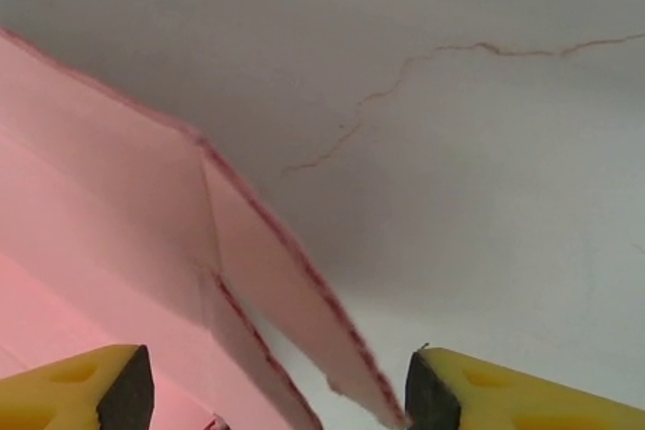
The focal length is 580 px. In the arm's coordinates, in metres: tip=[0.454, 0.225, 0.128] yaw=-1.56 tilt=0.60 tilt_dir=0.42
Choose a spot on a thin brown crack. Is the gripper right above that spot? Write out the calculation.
Thin brown crack: at (566, 52)
Where the gripper would land: (361, 286)
Offset right in the picture ≈ 0.067 m
Offset up in the picture ≈ 0.078 m
Picture right, in the arm's axes = (cos(yaw), sin(yaw)) = (cos(-1.56), sin(-1.56)) = (0.011, -1.000)
Picture up, in the arm's axes = (-sin(yaw), cos(yaw)) = (1.000, 0.011)
Move = offset right × picture right + offset up × picture up = 0.067 × (0.011, -1.000) + 0.078 × (1.000, 0.011) = (0.079, -0.066) m
Goal = tip + move = (0.454, 0.225) + (0.079, -0.066) = (0.533, 0.159) m
Distance to move = √(0.079² + (-0.066)²) = 0.103 m
Lined up (within 0.02 m)? 0.103 ≥ 0.02, so no
